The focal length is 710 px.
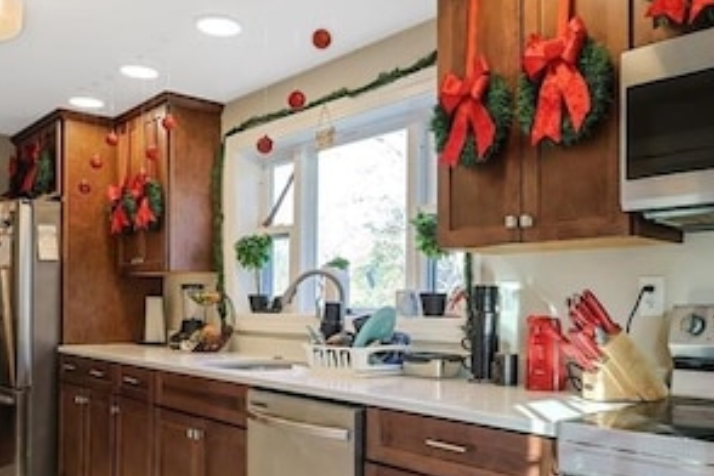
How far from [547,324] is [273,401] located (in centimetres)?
93

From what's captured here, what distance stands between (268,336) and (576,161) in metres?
2.10

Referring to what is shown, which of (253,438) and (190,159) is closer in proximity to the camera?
(253,438)

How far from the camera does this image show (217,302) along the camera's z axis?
380 cm

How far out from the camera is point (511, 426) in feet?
5.21

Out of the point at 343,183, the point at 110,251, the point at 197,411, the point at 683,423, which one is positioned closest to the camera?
the point at 683,423

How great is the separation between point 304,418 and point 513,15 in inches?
53.9

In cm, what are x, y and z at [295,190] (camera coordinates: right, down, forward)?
(-30, -22, 365)

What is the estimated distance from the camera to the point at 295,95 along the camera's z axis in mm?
2730

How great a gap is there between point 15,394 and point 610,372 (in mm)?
3446

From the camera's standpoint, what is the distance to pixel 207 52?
133 inches

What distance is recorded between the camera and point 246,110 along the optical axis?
4.00 metres

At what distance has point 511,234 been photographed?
6.81 ft

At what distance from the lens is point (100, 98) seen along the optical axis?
416 centimetres

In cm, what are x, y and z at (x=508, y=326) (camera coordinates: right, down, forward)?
(53, 32, 243)

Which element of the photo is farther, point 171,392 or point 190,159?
point 190,159

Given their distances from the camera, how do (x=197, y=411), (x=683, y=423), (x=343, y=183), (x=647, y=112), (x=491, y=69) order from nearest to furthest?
(x=683, y=423) < (x=647, y=112) < (x=491, y=69) < (x=197, y=411) < (x=343, y=183)

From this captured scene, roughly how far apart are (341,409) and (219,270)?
6.97ft

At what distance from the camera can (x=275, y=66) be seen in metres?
3.53

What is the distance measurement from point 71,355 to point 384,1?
2586mm

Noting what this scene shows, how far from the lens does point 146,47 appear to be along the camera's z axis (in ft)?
11.0

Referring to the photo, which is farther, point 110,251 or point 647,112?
point 110,251

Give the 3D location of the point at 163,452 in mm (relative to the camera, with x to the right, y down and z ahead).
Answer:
(-818, 925, 2997)
